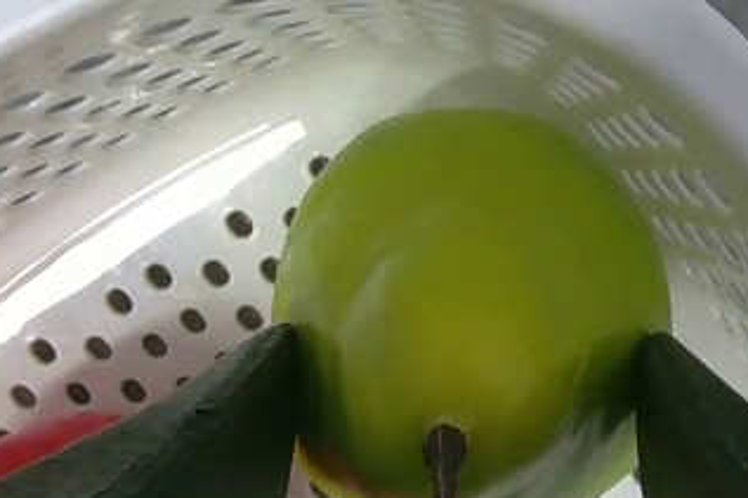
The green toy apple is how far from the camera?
~128 millimeters

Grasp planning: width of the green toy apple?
~66 millimeters

